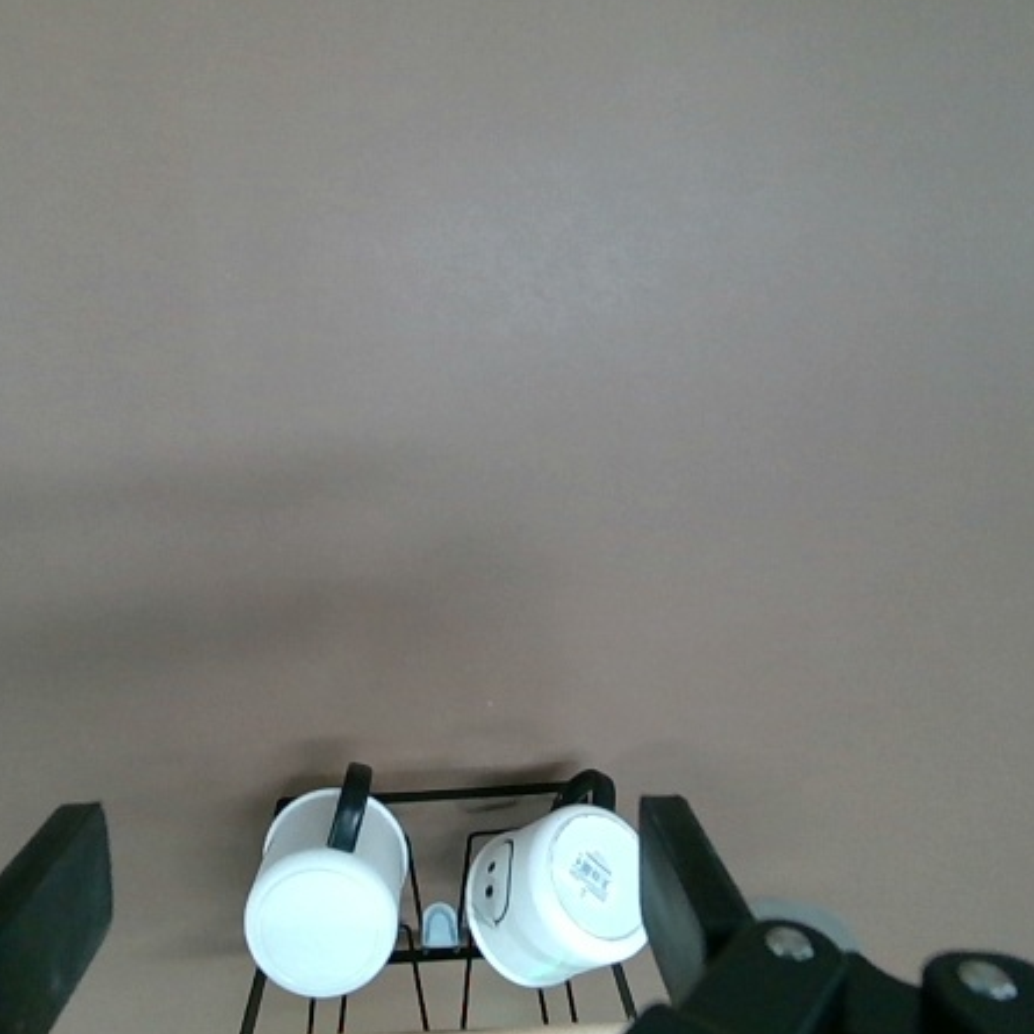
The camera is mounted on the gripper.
(1) Using the mug rack at (593, 786) as the anchor, say whether the cup is right or left of it in the image.
1: right 2: left
Solution: 2
(2) Does the cup have a width larger than 5in?
1: Yes 2: No
Solution: 2
